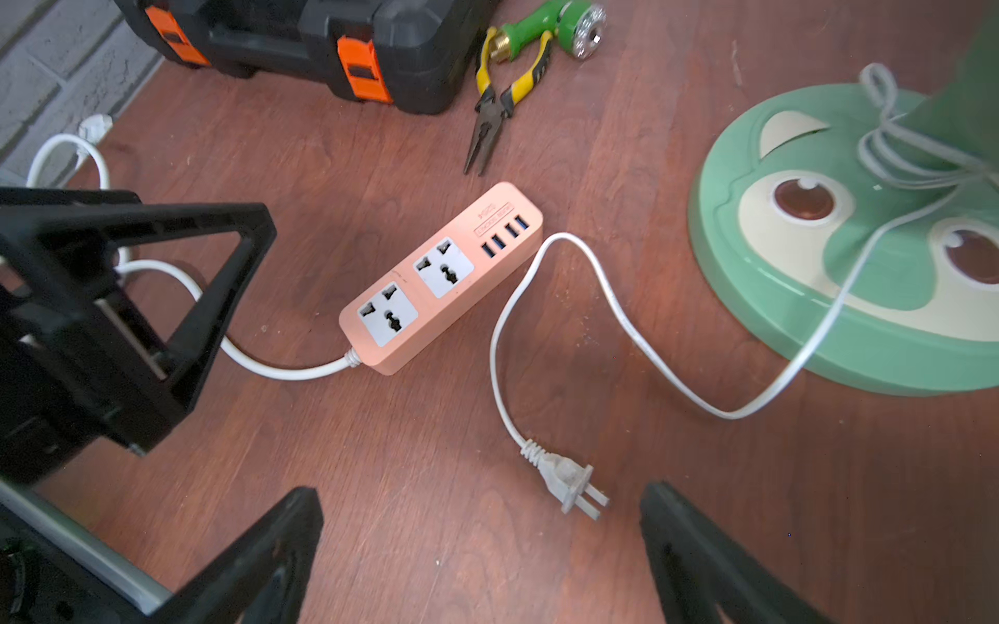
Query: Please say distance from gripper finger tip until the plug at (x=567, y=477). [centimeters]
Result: 13.2
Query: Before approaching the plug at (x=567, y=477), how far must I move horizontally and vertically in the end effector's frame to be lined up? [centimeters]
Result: 4.8 right, 9.1 down
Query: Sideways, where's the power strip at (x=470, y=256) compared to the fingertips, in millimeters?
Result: 13 left
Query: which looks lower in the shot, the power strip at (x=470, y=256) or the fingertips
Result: the fingertips
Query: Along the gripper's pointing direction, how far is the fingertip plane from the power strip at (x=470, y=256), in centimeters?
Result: 18.1
